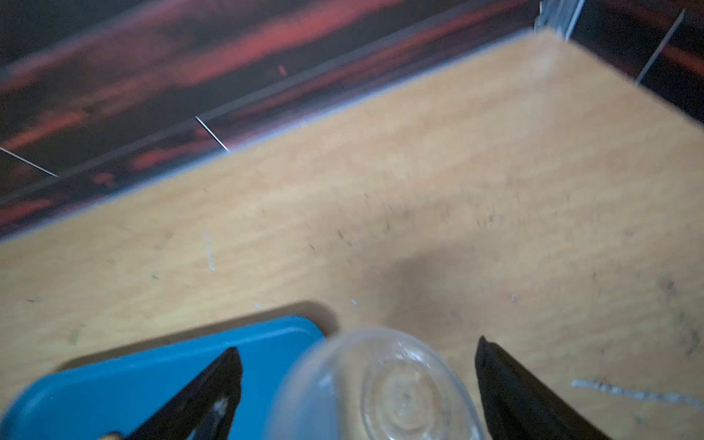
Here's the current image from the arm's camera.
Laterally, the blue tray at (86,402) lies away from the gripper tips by 239 mm to the left.
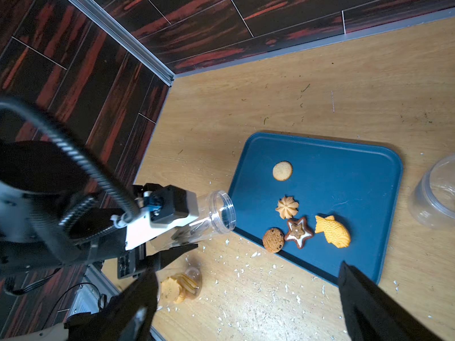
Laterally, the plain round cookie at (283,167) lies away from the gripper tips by 75 mm to the right.
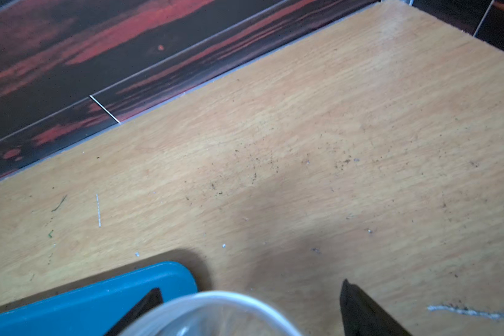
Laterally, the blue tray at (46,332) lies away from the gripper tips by 187 mm to the left.
